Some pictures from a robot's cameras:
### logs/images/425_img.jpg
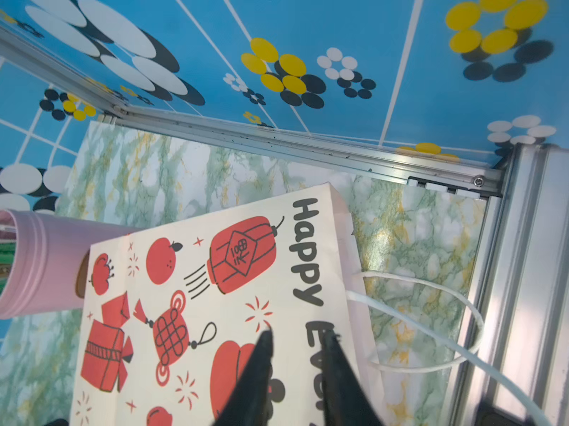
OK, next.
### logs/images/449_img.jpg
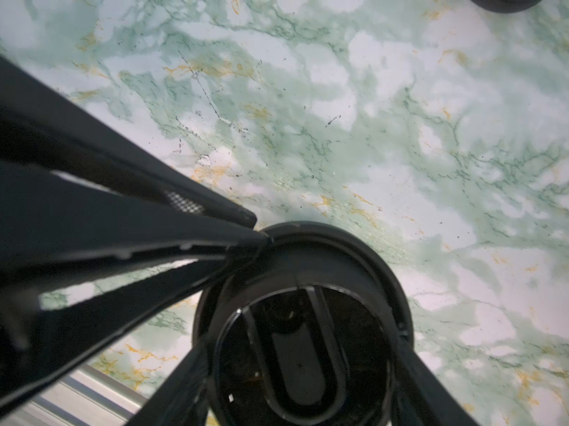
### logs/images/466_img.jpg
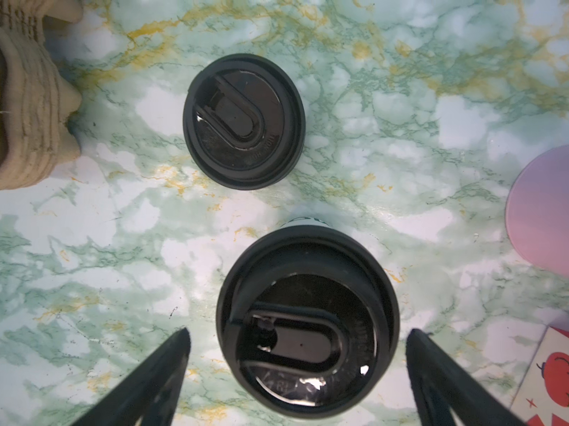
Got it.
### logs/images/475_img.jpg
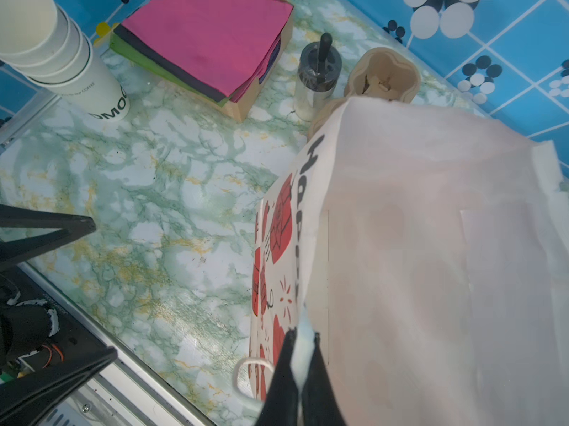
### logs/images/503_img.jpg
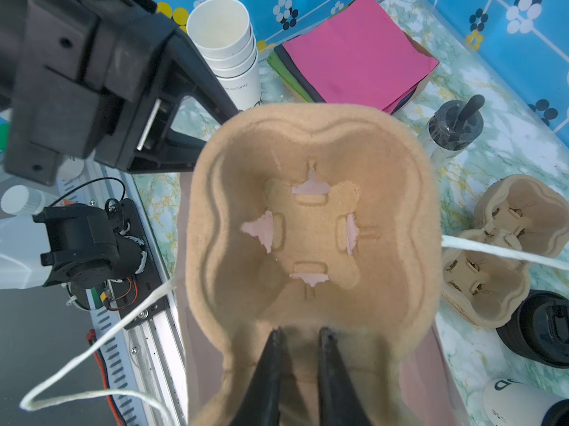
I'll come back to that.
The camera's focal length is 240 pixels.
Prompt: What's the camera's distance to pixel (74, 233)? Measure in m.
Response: 0.294 m

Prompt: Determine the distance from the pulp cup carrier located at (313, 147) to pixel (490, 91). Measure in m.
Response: 0.547 m

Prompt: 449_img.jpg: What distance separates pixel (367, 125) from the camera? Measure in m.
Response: 0.190 m

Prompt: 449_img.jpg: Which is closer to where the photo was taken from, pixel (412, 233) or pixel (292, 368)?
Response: pixel (292, 368)

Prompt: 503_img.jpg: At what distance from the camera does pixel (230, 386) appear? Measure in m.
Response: 0.084 m

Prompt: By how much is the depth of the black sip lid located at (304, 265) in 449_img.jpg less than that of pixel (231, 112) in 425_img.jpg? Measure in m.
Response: 0.305 m

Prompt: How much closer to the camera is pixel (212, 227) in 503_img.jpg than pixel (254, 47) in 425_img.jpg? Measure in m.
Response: 0.126 m

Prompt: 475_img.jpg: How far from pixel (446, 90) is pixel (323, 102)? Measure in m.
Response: 0.288 m

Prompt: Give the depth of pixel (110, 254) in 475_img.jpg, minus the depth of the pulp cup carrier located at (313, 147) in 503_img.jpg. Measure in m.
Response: 0.289 m

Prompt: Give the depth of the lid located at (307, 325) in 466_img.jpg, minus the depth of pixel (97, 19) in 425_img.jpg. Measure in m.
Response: -0.180 m

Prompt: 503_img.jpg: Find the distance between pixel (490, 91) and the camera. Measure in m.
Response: 0.437 m

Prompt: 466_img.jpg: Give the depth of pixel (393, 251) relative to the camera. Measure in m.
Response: 0.217 m

